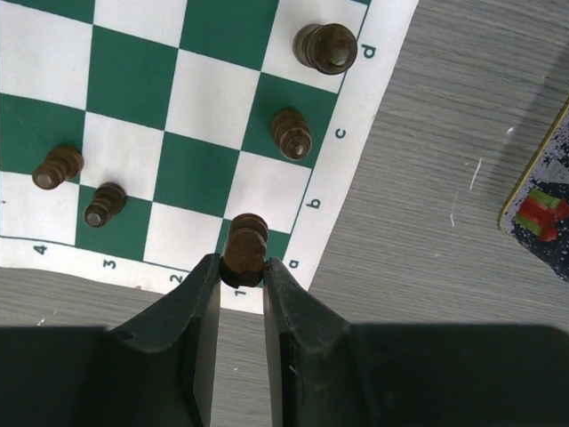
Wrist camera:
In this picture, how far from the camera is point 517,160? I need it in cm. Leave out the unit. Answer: 20.4
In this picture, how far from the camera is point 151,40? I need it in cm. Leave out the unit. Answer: 16.1
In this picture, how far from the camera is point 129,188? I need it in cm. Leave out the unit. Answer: 18.7
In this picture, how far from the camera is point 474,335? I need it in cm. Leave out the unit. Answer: 3.5
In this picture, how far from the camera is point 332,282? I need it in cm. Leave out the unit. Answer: 22.3
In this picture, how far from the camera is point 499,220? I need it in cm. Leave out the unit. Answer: 21.7
